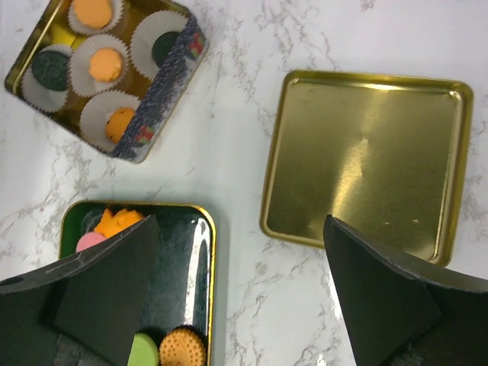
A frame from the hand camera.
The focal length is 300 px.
1. Is 'go right' good advice for getting the gripper to the gold lid, judging by the camera view?
yes
2. Would moving the gripper left in the camera's view bring it closer to the gold lid?
no
3. To lose sight of the tin @ (169, 91) as quickly as possible by panning, which way should the camera go, left or right?
right
